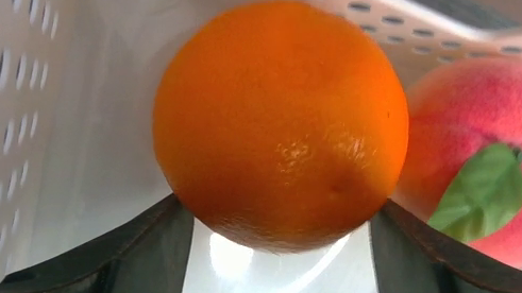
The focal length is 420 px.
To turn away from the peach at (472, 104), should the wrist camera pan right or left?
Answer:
left
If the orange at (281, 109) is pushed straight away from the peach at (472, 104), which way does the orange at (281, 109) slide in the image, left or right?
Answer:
left
